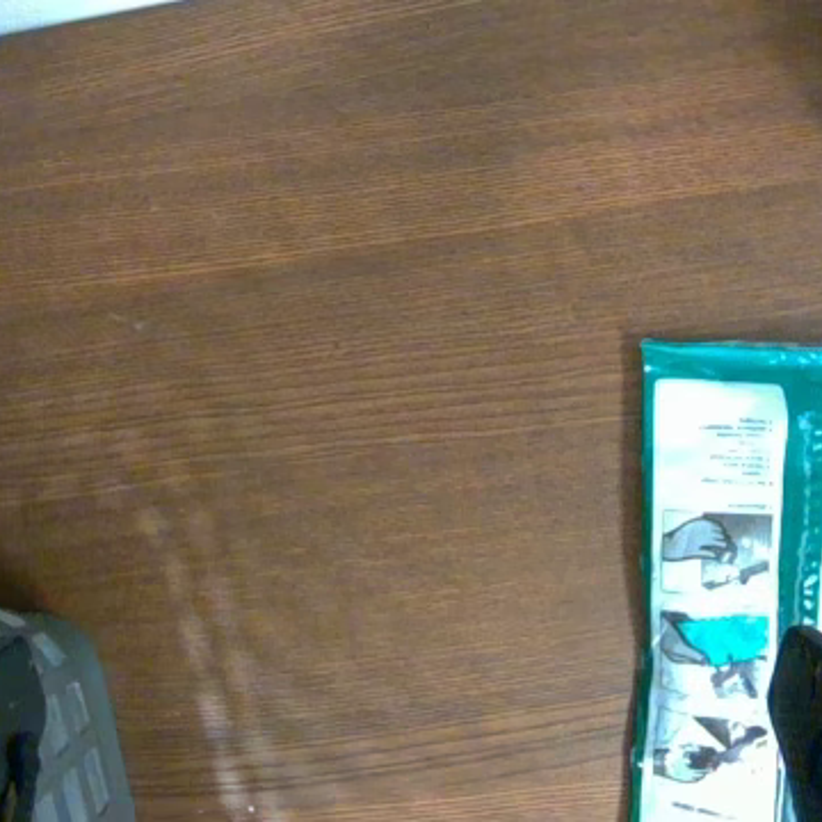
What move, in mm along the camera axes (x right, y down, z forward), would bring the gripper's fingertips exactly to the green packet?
(179, -25, 250)
